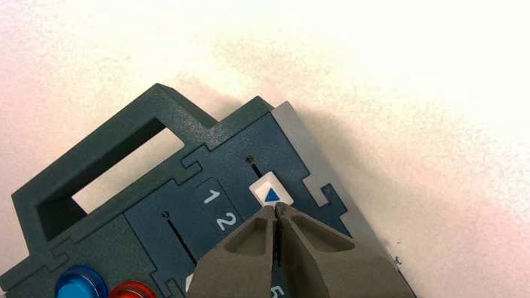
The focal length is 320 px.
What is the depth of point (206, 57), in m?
0.256
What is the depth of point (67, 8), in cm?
27.5
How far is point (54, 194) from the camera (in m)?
0.189
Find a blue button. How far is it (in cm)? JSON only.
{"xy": [79, 289], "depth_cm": 17.9}
